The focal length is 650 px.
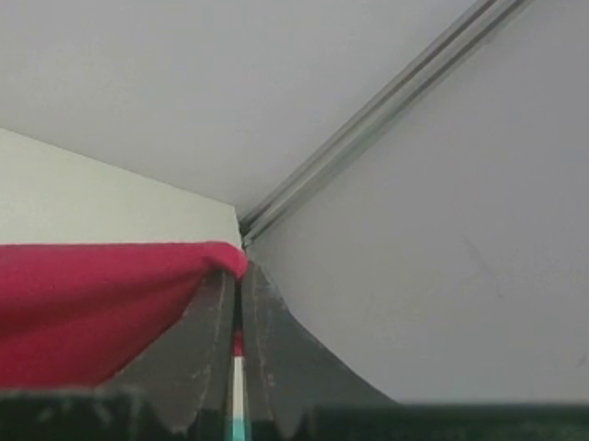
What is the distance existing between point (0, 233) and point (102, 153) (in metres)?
0.187

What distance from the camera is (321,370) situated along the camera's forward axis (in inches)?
3.40

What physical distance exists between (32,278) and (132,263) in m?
0.023

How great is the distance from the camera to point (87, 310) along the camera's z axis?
0.464 ft

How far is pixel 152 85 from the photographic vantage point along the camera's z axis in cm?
72.4

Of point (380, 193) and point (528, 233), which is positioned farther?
point (380, 193)

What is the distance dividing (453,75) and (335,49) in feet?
0.470

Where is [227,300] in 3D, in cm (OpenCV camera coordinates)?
(-1.2, 1.4, 11.5)

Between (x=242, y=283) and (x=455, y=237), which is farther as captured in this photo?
(x=455, y=237)

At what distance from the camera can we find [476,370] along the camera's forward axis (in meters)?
0.636

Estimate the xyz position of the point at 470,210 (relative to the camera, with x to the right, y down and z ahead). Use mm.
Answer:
(183, -11, 697)

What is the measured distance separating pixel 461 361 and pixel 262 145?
0.369 meters

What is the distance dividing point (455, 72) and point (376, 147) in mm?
131

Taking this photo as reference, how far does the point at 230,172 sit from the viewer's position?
0.876m

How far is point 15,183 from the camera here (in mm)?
694

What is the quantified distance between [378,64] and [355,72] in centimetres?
2.9

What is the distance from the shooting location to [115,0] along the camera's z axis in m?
0.628

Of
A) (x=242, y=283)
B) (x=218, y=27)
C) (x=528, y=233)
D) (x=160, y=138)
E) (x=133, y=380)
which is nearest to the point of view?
(x=133, y=380)

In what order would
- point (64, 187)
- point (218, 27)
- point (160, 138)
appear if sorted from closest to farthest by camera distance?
point (218, 27) < point (64, 187) < point (160, 138)

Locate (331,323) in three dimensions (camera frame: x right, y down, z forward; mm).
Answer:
(44, 125, 799)

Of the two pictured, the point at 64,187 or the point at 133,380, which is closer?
the point at 133,380

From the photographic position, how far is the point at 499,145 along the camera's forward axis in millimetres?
692

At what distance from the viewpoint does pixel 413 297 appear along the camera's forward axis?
717 mm
